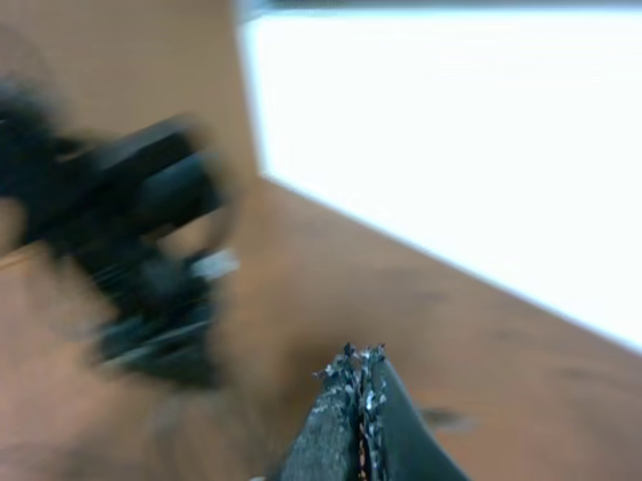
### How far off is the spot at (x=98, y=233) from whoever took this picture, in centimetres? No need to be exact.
Approximately 26 cm.

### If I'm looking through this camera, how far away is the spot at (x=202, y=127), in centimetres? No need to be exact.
The depth is 89 cm.

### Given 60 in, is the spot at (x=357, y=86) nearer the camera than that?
yes

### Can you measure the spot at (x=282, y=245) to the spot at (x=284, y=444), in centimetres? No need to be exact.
~37 cm

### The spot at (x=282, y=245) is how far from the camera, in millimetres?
Roughly 753 mm.

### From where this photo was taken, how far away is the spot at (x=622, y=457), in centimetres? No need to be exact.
It's 38 cm away.

